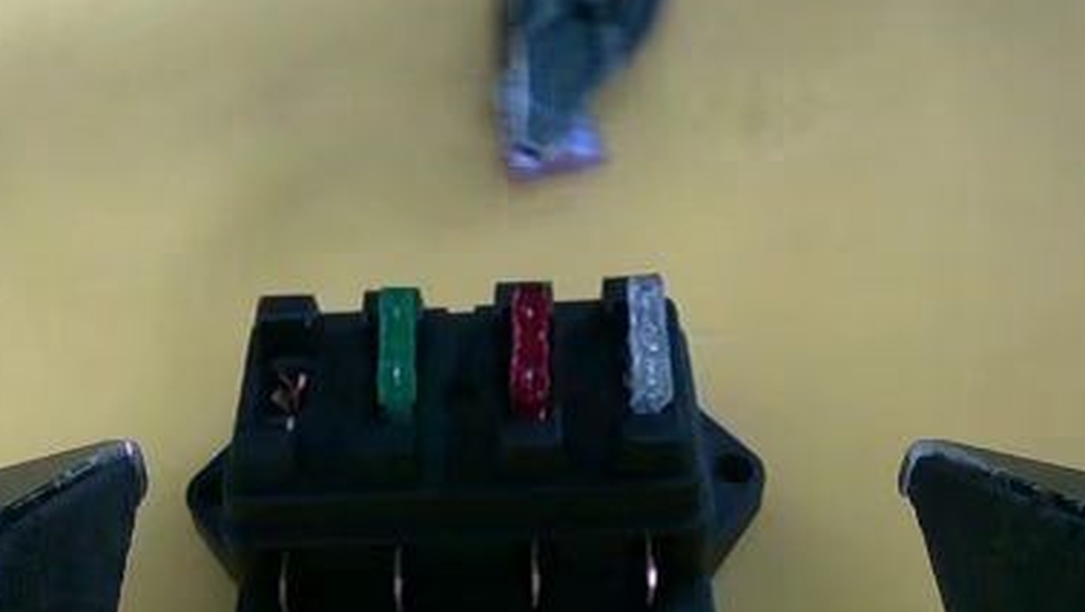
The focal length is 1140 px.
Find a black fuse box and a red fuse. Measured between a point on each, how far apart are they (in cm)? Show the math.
Black fuse box: pixel (477, 507), depth ≈ 13.8 cm
Red fuse: pixel (526, 374), depth ≈ 13.9 cm
Difference across the image ≈ 1.7 cm
Depth difference = 13.9 - 13.8 = 0.1 cm
Straight-line distance = √(difference across the image² + depth difference²) = √(1.7² + 0.1²) = 1.7 cm
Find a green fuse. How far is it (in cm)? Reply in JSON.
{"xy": [400, 306], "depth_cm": 14.7}
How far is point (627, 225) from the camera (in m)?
0.20
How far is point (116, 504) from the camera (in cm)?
9.9
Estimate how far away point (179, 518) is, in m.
0.17
